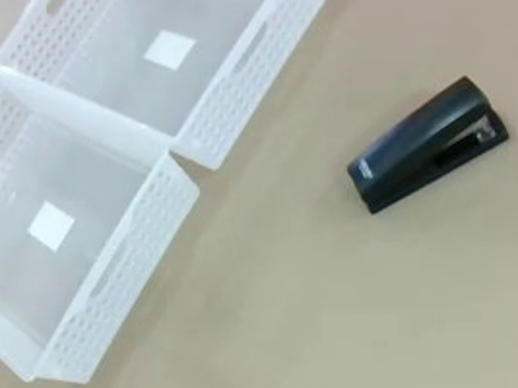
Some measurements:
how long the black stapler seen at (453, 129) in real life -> 110 mm.
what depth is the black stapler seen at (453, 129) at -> 474 mm.
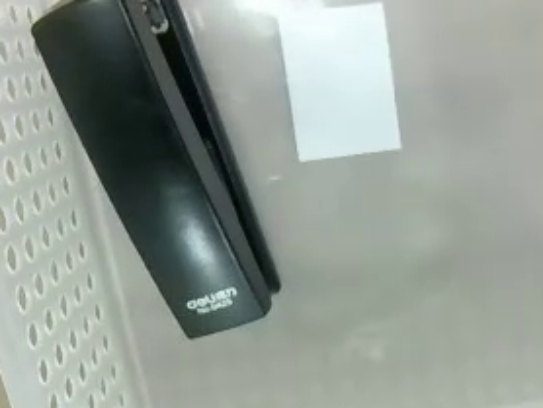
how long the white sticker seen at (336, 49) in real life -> 50 mm.
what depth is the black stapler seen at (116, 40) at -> 177 mm.
